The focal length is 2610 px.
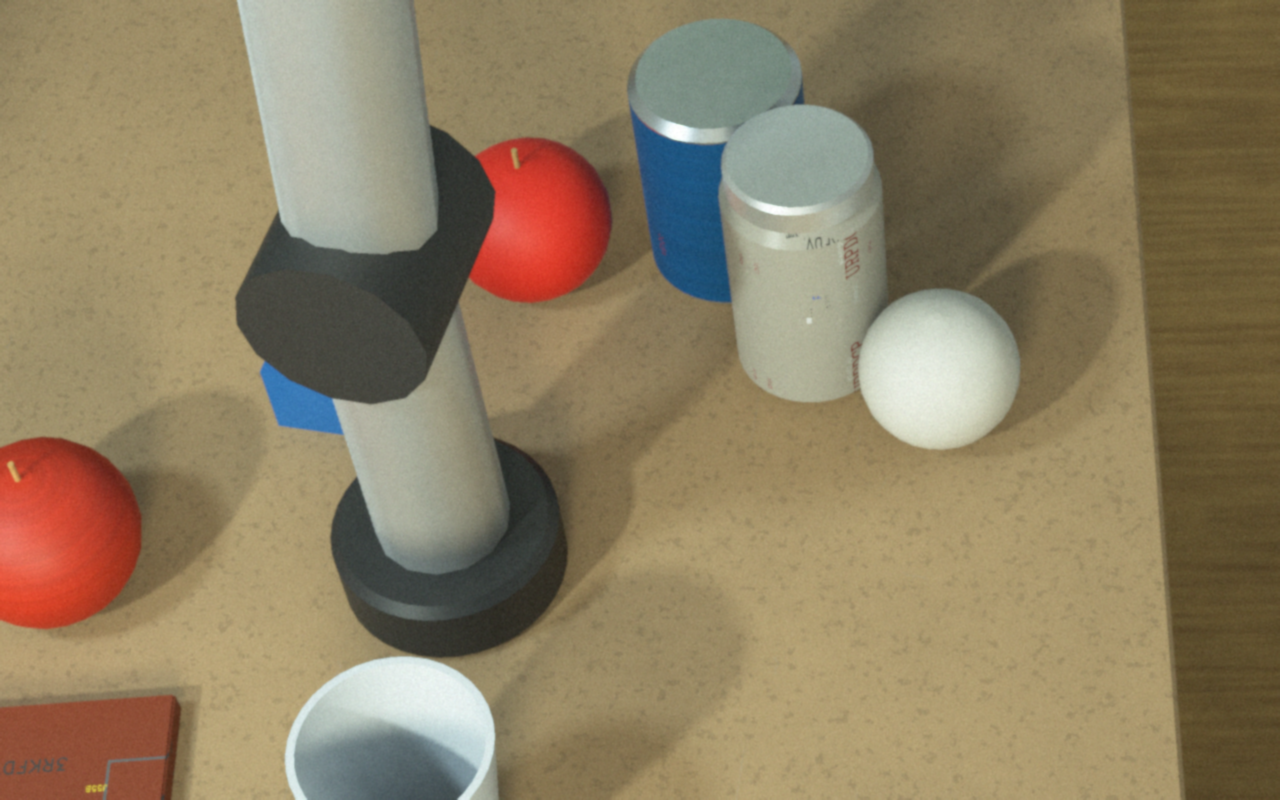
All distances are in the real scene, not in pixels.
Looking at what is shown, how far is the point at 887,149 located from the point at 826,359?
0.520 feet

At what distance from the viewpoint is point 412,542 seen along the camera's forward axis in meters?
1.029

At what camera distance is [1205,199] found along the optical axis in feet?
7.054

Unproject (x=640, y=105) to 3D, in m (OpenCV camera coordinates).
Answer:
(0.000, -0.123, 1.092)

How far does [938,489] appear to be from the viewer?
108.6cm

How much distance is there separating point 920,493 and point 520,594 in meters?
0.174

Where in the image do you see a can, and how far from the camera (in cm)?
(693, 134), 107.9 cm

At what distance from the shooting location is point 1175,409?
201.8 cm

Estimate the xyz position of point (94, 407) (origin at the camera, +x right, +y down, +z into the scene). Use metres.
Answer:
(-0.244, 0.003, 1.165)

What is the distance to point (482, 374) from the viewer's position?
3.780ft

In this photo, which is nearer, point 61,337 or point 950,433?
point 950,433

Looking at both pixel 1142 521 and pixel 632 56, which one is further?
pixel 632 56

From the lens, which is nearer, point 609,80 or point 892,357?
point 892,357

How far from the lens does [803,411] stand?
3.672 ft

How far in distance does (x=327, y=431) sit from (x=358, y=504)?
0.259 feet

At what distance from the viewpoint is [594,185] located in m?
1.143

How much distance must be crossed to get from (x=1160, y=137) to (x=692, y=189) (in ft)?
3.873

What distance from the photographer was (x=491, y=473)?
40.30 inches
